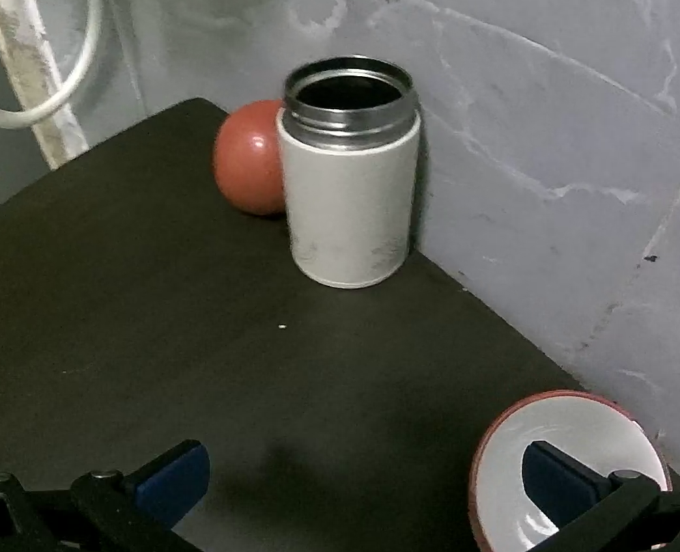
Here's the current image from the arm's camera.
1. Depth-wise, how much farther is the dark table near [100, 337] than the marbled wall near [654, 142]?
11.1 centimetres
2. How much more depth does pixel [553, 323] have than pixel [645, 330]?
4.5 centimetres
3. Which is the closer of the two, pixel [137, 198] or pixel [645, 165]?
Pixel [645, 165]
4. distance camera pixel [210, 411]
21.8 centimetres
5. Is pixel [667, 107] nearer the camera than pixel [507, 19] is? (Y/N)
Y
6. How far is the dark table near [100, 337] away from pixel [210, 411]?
8.3 centimetres
